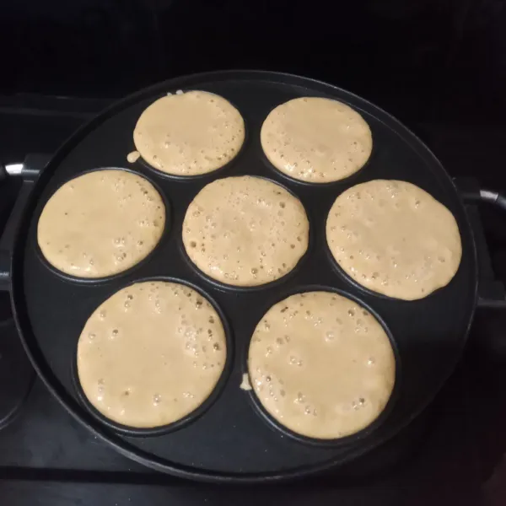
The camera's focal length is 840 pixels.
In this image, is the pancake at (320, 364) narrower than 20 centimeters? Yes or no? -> yes
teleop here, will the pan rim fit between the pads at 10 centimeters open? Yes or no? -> no
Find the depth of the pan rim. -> 42.9 centimeters
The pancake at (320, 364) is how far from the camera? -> 45.1 centimeters
